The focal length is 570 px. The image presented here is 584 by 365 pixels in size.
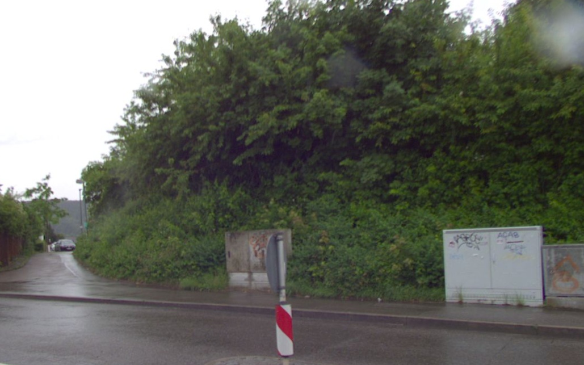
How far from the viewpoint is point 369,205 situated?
1586 cm

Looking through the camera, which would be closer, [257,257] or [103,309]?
[103,309]

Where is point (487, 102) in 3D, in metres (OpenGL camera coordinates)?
(4.76, 1.89, -15.39)

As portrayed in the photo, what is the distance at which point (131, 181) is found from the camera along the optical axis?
26.0 metres

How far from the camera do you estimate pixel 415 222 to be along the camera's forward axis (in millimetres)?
14965

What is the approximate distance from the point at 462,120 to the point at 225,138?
6.66 meters

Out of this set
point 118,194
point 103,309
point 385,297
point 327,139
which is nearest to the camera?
point 103,309

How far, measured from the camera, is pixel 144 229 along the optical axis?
65.0 feet

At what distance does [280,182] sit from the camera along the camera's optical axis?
1697cm

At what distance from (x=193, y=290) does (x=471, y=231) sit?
7.28 meters

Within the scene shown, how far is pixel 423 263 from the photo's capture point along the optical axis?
43.5 ft

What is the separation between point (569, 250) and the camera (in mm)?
11771

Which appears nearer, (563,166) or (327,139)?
(563,166)

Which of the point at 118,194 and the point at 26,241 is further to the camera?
the point at 26,241

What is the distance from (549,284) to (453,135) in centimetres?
516

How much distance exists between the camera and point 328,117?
16027mm

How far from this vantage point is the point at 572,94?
1468 cm

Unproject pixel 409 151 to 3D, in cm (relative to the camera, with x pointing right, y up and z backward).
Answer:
(318, 79, -1663)

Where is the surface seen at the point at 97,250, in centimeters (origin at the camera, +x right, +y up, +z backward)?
(-761, -257, -2124)

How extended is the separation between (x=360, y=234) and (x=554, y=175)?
5006mm

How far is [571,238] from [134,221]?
13.4 meters

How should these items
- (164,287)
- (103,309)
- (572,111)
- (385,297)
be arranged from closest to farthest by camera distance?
1. (103,309)
2. (385,297)
3. (572,111)
4. (164,287)

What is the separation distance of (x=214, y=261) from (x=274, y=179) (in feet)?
11.8
